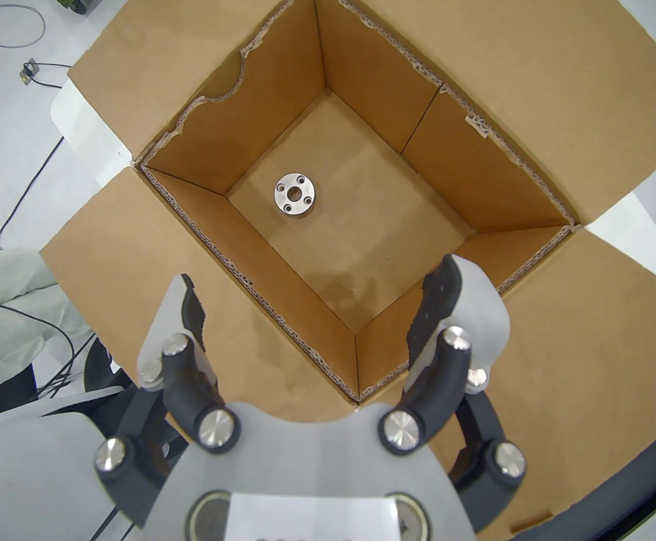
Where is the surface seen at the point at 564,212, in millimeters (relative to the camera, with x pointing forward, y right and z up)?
(173, 193, 39)

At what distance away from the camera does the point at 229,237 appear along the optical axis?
0.262 metres

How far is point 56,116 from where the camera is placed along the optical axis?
402 mm

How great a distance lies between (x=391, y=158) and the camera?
331 mm

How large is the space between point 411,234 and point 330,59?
9.41 inches

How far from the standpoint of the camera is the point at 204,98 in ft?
0.702

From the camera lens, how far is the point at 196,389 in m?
0.070

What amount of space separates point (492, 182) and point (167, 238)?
11.87 inches

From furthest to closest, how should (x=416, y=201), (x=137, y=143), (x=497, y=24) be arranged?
(x=416, y=201) > (x=137, y=143) > (x=497, y=24)

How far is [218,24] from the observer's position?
0.648 feet

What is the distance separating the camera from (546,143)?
0.532 feet

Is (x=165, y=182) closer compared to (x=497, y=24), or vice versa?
(x=497, y=24)

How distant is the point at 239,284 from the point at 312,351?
0.288 feet

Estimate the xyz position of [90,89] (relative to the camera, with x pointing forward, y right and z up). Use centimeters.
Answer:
(21.2, -21.6, 16.6)

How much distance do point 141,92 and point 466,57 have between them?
27.6 centimetres

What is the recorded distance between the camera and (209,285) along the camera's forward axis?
21.0 centimetres

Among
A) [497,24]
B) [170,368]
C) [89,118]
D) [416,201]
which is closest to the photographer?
[170,368]

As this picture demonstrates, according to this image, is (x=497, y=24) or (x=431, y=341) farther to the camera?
(x=497, y=24)

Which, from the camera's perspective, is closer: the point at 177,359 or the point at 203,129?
the point at 177,359

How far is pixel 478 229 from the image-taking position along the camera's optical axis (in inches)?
12.08

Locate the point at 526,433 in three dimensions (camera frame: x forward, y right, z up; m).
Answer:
(0.146, 0.140, -0.113)

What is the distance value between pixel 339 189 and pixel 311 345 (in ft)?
0.721

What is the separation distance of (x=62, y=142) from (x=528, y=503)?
184.0 centimetres
